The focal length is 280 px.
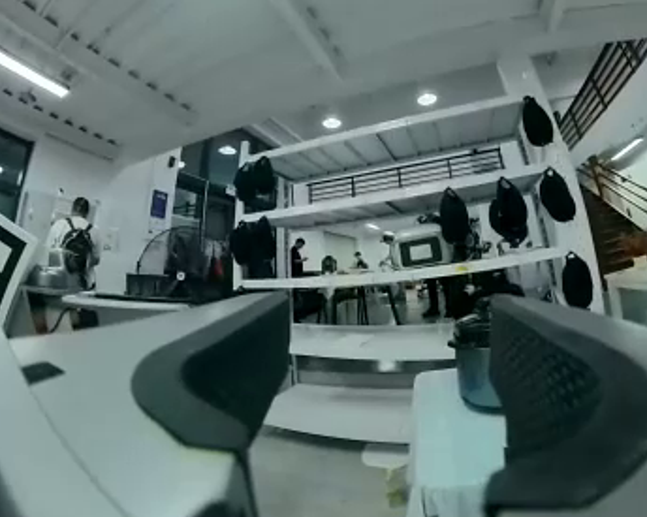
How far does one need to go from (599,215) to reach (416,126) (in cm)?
445.4

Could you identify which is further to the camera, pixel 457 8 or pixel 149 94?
pixel 149 94

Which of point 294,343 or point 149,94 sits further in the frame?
point 149,94

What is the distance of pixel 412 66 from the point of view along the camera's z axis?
6.296 ft

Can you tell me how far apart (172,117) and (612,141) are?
7.547 m

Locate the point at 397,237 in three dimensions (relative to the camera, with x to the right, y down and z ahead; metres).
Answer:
(0.421, -0.108, 1.617)

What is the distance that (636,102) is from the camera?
7.666 ft

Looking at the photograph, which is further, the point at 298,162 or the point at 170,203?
the point at 170,203

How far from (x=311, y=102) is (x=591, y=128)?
16.954 ft

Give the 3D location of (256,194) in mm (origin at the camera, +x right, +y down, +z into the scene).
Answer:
(-446, -401, 1867)

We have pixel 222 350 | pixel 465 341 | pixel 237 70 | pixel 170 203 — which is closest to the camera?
pixel 222 350

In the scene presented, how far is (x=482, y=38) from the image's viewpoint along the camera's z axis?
1591mm

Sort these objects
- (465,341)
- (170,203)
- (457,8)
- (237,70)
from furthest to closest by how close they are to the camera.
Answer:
1. (170,203)
2. (237,70)
3. (457,8)
4. (465,341)

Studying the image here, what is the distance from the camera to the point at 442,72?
186.4 cm

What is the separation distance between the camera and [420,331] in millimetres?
1783

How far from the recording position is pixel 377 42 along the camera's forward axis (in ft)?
6.214

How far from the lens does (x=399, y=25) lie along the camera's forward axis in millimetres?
1670

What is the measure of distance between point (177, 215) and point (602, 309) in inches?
239.60

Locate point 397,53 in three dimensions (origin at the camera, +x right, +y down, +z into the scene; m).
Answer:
(0.588, -1.725, 1.936)

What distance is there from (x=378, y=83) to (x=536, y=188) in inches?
62.42

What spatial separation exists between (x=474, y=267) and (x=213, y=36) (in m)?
2.521

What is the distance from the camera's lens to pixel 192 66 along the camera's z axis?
221.8 centimetres

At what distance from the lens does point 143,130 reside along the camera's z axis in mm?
3415
